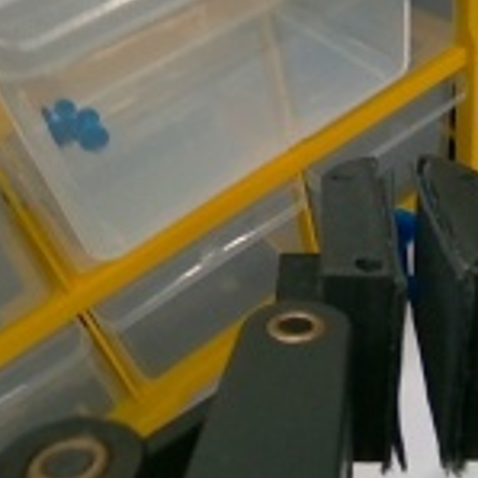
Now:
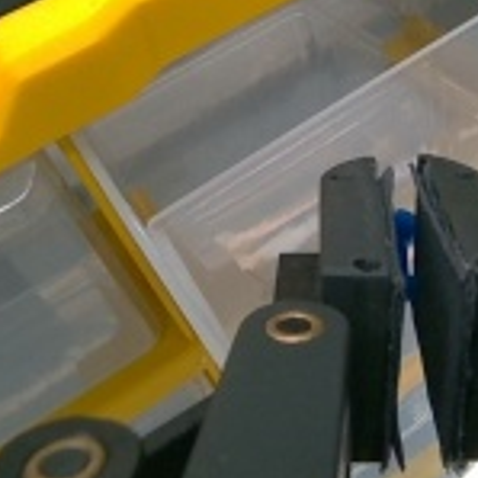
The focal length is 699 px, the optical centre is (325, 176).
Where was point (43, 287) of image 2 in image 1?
out of view
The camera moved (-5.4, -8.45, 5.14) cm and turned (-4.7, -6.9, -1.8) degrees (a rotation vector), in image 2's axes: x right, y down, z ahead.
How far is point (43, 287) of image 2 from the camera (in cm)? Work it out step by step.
Match in image 1: out of view, so can't triangulate
Depth: about 15.1 cm
